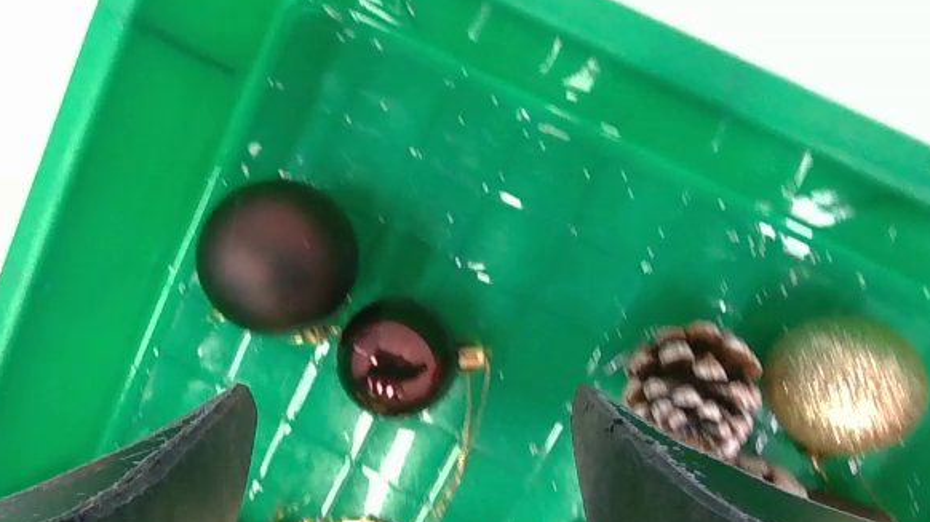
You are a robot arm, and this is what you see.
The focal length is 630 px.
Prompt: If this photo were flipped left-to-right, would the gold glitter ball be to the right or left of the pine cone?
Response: Left.

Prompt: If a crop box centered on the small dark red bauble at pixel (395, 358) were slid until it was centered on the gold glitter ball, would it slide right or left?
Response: Right.

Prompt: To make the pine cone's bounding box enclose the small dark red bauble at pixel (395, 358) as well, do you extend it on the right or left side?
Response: Left.

